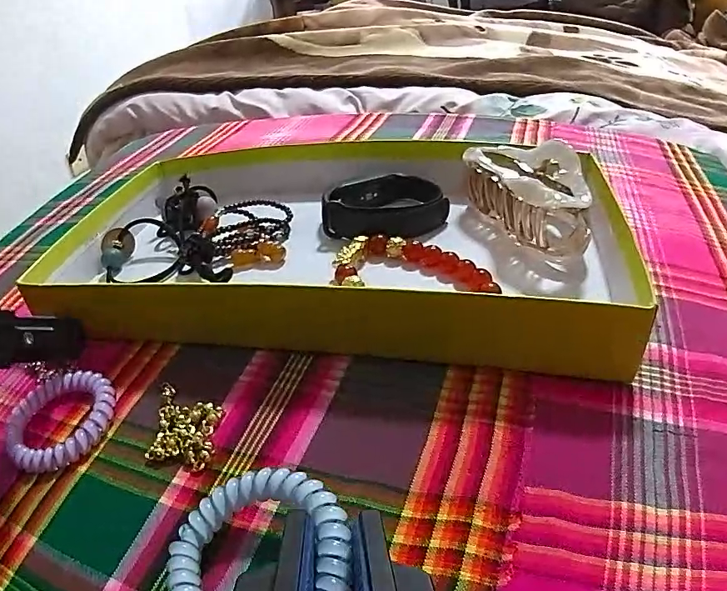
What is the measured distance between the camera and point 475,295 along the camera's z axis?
0.163 meters

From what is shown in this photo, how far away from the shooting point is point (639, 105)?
0.689 metres

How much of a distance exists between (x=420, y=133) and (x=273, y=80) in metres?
0.516

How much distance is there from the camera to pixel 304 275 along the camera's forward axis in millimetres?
239

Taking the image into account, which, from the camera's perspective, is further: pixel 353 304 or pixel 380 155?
pixel 380 155

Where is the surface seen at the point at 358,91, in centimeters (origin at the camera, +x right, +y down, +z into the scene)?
(-0.3, -31.7, 74.9)

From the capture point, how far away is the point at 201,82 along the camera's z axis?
2.707 ft

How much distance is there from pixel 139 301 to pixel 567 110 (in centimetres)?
62.5

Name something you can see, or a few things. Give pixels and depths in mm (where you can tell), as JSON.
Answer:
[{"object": "light blue coil hair tie", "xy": [241, 514]}, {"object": "gold chain", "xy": [186, 427]}, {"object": "red bracelet", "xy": [432, 260]}, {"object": "brown blanket", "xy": [499, 47], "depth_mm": 1012}, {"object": "purple coil hair tie", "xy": [62, 423]}, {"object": "yellow-green tray", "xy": [332, 331], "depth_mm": 187}]

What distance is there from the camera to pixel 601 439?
15.1 cm

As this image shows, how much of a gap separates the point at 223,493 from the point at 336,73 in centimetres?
82.4

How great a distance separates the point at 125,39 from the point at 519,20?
4.526 ft

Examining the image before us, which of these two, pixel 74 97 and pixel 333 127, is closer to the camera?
pixel 333 127

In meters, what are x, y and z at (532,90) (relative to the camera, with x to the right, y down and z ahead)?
(0.258, -0.324, 0.718)

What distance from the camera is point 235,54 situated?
0.939m

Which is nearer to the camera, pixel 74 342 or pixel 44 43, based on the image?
pixel 74 342

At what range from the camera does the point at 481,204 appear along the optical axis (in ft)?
0.873

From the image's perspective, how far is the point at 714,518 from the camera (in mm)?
121
